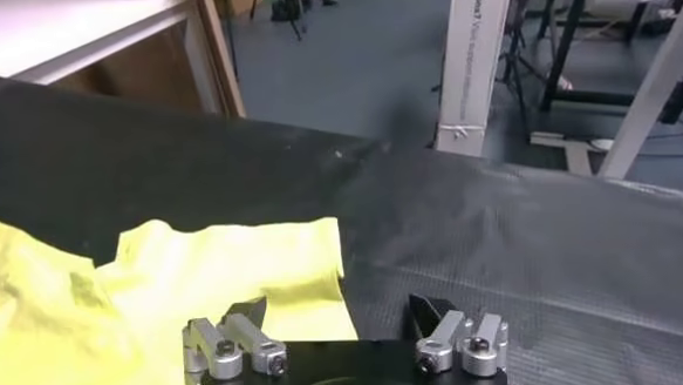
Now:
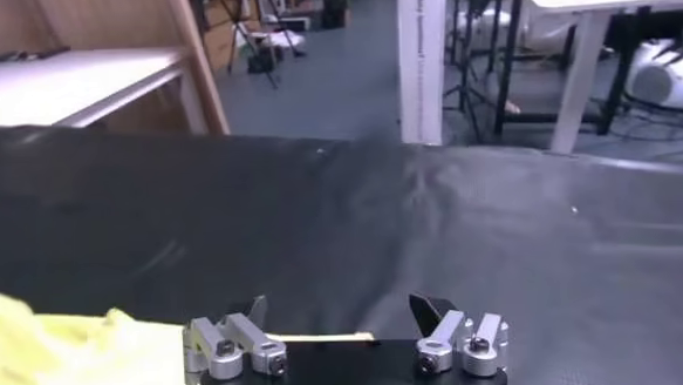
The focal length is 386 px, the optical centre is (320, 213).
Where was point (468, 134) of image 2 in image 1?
[511, 109]
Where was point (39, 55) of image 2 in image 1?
out of view
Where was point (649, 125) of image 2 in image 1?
out of view
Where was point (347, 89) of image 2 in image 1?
[378, 47]
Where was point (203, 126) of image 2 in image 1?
[211, 82]
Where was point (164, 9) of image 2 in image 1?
out of view
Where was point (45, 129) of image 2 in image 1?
out of view
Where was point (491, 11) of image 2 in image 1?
out of view
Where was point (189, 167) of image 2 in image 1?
[155, 161]
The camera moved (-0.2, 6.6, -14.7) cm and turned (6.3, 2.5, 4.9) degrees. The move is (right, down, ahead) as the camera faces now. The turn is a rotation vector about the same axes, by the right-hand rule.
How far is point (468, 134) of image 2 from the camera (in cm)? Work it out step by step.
Match in image 1: (511, 109)
Lens distortion: small
With the camera's turn undone = (511, 109) rotated by (-6.3, -2.5, -4.9) degrees = (479, 141)
Shift in x = 479 - 468 = 11 px
Pixels from centre = 479 - 320 = 159 px
Depth = (focal length * move right - pixels from centre * move ahead) / shift = (386 * (-0.2) - 159 * (-14.7)) / 11 = (-77.2 - (-2337.3)) / 11 = 2260.1 / 11 = 205.5 cm
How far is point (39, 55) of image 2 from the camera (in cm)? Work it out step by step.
Match in image 1: out of view, so can't triangulate
Depth ≈ 134.6 cm
